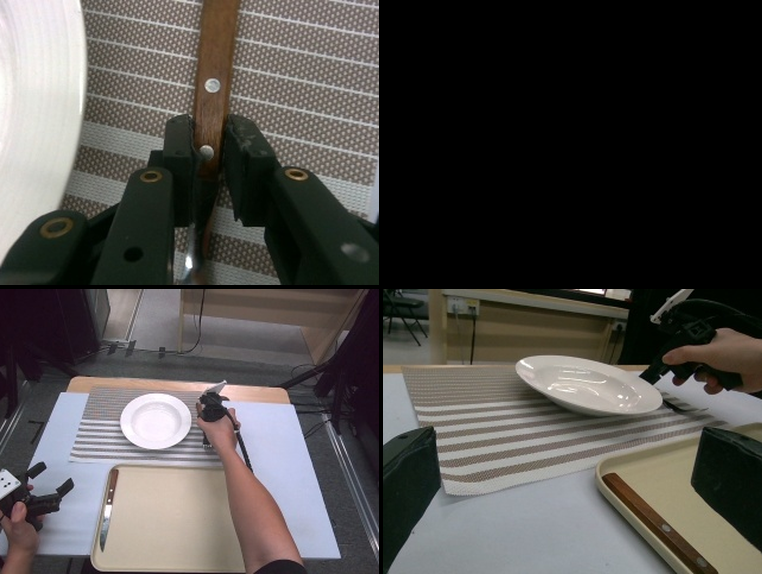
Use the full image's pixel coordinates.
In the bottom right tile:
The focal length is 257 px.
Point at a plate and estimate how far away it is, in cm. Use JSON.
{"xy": [589, 388], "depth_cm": 42.2}
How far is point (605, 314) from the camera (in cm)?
180.4
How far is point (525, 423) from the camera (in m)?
0.30
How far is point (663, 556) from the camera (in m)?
0.17
